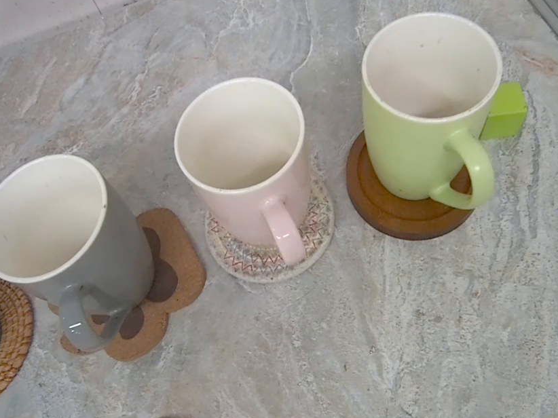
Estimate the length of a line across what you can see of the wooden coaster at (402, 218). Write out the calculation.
Real span ~ 9.3 cm
Edges: (347, 165), (444, 234)
Span in pixels = sqrt((444 - 347)**2 + (234 - 165)**2) = 119 px
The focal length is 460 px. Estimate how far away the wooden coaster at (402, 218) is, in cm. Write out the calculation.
Distance = focal length * real span / span in pixels = 460 * 9.3 / 119 = 35.9 cm
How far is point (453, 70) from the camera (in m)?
0.314
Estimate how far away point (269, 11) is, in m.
0.478
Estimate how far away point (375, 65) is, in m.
0.296
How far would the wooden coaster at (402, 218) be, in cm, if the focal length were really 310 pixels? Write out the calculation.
Distance = focal length * real span / span in pixels = 310 * 9.3 / 119 = 24.2 cm
